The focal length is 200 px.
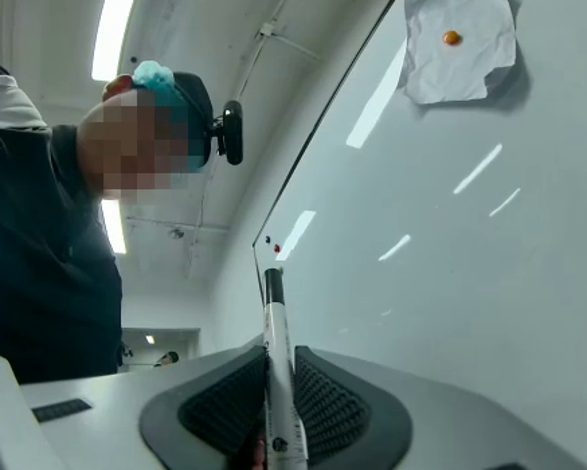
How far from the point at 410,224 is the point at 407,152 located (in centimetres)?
13.3

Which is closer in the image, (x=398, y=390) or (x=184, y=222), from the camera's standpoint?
(x=398, y=390)

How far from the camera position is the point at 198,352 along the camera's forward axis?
130.80 inches

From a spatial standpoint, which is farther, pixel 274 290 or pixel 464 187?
pixel 464 187

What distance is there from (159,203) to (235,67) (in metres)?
1.677

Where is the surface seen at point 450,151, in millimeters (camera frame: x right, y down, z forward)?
(244, -134, 266)

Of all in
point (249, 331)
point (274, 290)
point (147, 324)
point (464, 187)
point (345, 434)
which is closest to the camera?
point (345, 434)

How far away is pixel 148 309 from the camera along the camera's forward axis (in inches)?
118.53

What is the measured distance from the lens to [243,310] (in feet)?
6.894

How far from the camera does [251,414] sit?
3.16 inches

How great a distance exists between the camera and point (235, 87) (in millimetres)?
1654

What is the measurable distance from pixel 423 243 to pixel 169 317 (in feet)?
13.181

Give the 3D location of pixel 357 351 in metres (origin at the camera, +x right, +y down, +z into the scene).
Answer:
(0.138, 0.242, 0.380)

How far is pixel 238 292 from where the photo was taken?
2.310 meters

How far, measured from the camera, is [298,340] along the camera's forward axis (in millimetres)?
568

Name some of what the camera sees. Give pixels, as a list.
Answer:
- large white whiteboard (500,258)

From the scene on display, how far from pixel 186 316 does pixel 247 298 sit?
2.117 meters

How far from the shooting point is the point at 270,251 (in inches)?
31.84
